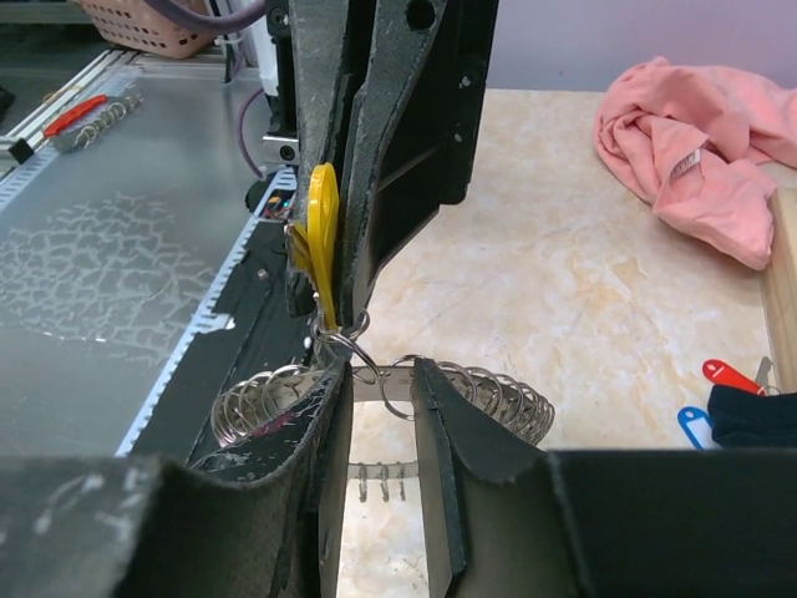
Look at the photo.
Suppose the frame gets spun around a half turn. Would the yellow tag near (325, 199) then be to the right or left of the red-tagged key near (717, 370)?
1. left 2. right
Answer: 2
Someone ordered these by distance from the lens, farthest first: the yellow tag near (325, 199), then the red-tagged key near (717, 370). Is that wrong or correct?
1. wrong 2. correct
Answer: 1
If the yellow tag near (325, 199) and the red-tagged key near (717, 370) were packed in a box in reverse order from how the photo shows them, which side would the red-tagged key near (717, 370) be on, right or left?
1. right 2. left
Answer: 2
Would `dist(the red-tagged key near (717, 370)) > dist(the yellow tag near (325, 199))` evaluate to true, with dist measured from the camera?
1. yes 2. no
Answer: 1
